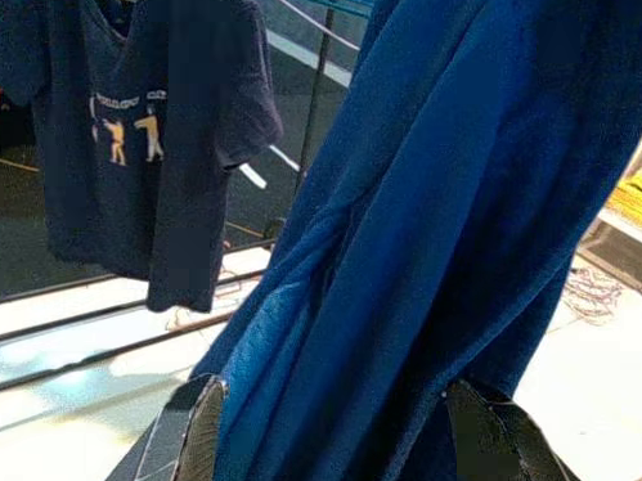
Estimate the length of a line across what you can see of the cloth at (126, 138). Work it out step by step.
Real size ≈ 34.6 cm
Opposite edges: (126, 12), (126, 275)
Size in pixels = 275 - 12 = 263 px
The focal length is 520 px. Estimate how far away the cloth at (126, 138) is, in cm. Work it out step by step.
Distance from the camera = focal length · real size / size in pixels = 520 · 34.6 / 263 = 68.4 cm
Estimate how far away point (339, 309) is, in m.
0.11
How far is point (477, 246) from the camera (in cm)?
10.5
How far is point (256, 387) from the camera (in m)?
0.12
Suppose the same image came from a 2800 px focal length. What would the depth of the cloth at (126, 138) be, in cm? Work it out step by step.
Distance from the camera = focal length · real size / size in pixels = 2800 · 34.6 / 263 = 368.4 cm
